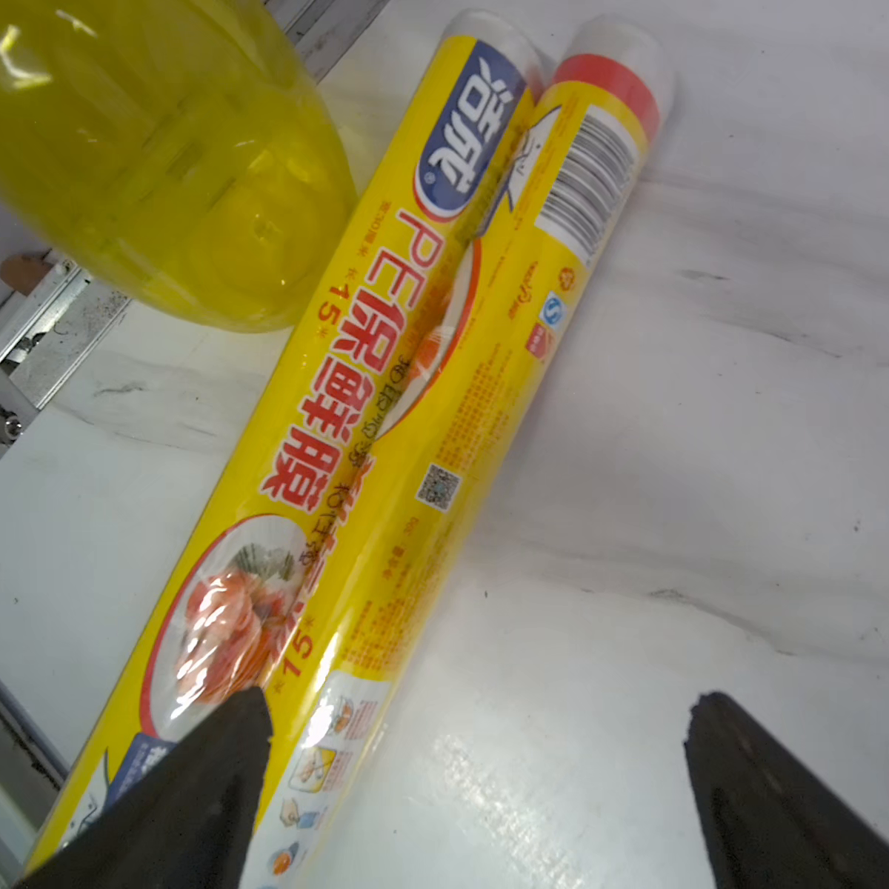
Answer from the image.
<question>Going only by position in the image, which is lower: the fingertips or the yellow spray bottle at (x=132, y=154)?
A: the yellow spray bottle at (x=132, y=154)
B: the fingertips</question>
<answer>B</answer>
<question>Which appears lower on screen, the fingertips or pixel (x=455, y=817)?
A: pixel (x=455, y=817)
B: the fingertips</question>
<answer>A</answer>
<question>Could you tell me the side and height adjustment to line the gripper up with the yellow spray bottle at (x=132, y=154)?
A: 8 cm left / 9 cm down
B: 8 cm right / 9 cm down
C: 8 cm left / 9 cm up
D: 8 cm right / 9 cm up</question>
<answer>C</answer>
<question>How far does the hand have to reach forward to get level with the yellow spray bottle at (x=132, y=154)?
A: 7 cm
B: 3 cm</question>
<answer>A</answer>
